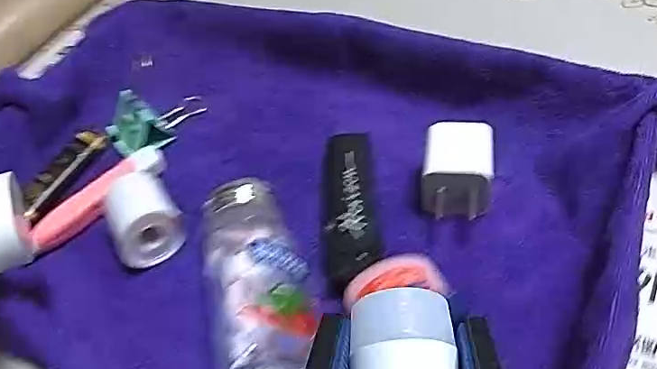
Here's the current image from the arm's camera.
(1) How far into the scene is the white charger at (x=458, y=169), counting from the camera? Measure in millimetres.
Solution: roughly 210mm
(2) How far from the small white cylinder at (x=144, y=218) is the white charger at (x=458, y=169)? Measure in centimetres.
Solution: roughly 12.5cm
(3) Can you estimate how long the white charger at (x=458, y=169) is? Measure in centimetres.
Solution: roughly 3.9cm
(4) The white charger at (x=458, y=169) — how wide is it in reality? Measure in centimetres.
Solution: roughly 2.7cm
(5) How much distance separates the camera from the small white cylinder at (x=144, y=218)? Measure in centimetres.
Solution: roughly 20.5cm
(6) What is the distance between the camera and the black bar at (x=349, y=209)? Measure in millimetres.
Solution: roughly 219mm
